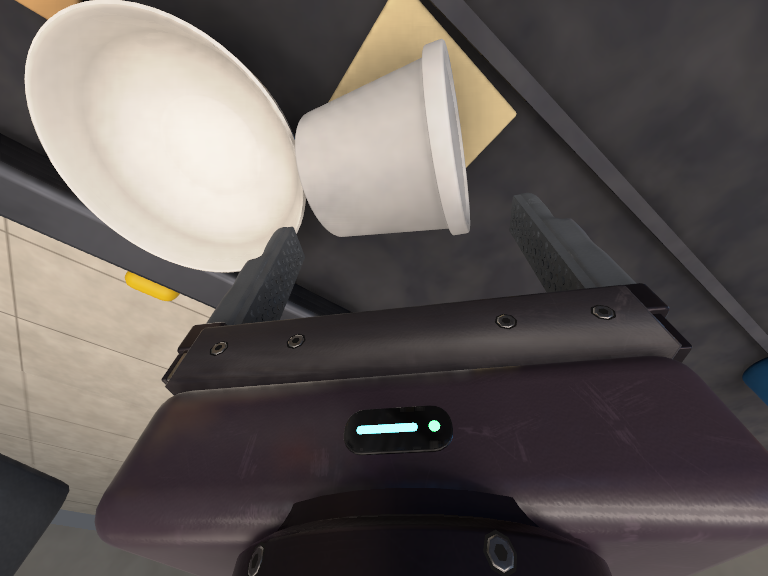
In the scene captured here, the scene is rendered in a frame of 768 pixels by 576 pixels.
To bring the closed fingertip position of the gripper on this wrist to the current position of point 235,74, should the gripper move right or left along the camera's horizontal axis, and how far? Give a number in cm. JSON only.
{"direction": "left", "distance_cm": 9.5}

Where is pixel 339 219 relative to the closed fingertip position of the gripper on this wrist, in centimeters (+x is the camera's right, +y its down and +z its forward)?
(-3.3, -0.6, 0.8)

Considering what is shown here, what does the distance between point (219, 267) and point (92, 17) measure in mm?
141

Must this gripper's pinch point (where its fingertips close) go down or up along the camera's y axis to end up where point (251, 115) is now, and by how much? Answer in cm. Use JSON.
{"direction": "up", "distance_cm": 8.0}

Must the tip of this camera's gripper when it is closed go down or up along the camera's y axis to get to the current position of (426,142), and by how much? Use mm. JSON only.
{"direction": "up", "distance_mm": 31}

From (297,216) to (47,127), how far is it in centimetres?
14.2

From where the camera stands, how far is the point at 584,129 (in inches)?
8.12

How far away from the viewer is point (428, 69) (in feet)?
0.412

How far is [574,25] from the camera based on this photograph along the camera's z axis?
0.173 metres

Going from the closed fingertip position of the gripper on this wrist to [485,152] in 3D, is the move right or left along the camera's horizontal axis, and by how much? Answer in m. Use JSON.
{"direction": "right", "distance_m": 0.063}

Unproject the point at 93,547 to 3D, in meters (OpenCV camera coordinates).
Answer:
(-4.199, 3.751, 4.418)

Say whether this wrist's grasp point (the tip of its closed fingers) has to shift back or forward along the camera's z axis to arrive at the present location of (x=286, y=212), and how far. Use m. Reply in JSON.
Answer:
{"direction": "forward", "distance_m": 0.066}

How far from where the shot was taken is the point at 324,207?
0.164 meters

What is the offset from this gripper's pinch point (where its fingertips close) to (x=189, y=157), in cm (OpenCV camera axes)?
(-14.8, -6.2, 5.8)

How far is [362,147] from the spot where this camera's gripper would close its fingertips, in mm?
43

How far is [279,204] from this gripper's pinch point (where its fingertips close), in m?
0.116

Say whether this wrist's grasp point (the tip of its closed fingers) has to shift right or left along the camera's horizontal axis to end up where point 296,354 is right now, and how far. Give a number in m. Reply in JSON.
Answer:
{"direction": "left", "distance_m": 0.030}

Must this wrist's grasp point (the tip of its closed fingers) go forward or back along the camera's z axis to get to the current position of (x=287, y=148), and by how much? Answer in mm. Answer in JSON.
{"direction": "forward", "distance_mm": 42}

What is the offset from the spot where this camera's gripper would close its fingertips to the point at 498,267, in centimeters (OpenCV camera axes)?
(9.6, 1.3, 12.0)

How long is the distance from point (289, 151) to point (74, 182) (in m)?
0.133
